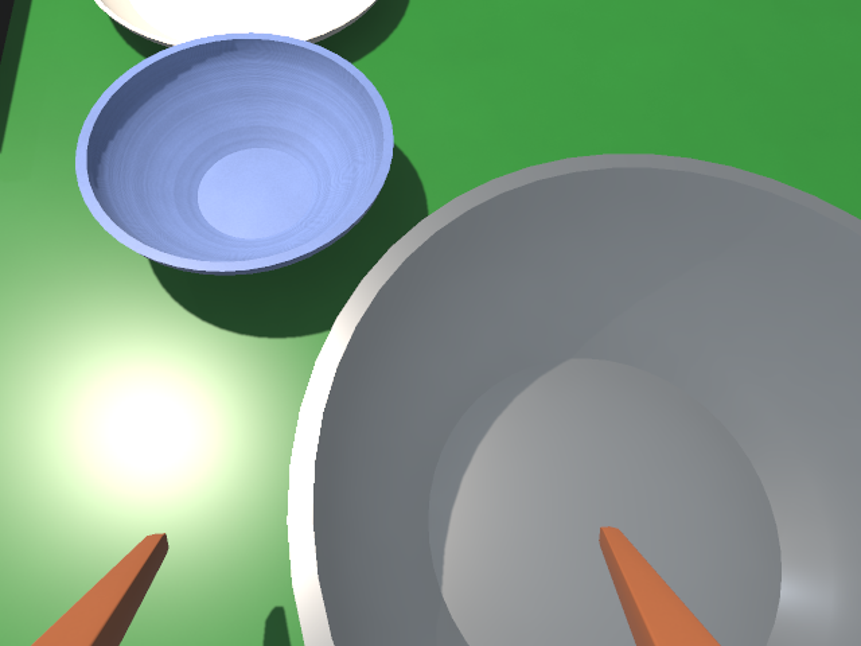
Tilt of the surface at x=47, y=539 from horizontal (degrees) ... 0
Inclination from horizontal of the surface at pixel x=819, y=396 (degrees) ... 63
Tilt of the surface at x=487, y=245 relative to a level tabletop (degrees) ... 80
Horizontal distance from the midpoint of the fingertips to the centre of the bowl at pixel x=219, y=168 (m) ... 0.14
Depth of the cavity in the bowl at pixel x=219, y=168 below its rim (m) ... 0.03
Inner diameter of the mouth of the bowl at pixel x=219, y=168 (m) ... 0.10
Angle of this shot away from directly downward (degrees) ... 26
